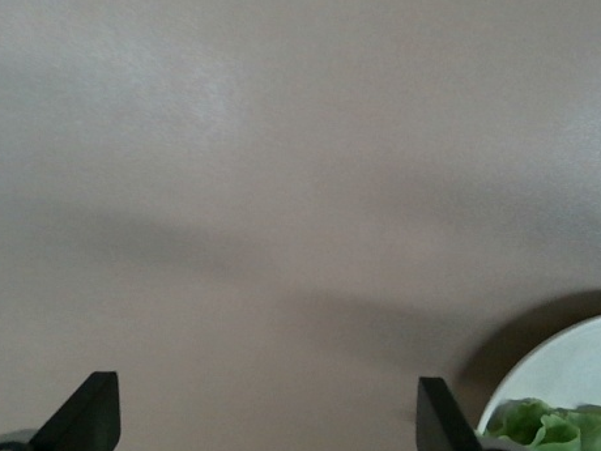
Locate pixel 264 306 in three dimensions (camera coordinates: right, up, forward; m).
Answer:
(-0.022, -0.049, 0.311)

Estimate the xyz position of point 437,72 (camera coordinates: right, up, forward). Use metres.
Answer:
(0.077, 0.086, 0.281)

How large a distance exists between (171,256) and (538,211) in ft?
0.716

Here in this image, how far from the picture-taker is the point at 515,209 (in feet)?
0.954

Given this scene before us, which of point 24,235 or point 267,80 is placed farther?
point 24,235

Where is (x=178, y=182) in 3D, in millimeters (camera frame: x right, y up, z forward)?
(-73, 26, 302)

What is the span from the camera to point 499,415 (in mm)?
296

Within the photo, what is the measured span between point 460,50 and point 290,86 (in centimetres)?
9.7

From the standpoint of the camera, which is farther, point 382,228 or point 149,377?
point 149,377

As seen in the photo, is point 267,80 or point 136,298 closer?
point 267,80

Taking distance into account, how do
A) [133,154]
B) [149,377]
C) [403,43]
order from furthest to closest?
[149,377]
[133,154]
[403,43]

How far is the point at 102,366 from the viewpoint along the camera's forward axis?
1.068 feet

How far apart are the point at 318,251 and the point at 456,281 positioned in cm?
8.4

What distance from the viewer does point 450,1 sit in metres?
0.274

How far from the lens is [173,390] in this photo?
12.79 inches

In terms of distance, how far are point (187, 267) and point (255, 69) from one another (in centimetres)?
12.4

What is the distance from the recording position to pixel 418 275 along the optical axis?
301 millimetres

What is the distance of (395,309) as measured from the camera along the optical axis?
30.6 centimetres

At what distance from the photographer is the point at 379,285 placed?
30.4cm

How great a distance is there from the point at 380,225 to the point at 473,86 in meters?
0.094

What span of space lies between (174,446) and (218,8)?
273 millimetres

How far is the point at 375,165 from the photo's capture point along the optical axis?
11.50 inches

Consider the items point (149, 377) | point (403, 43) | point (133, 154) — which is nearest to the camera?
point (403, 43)
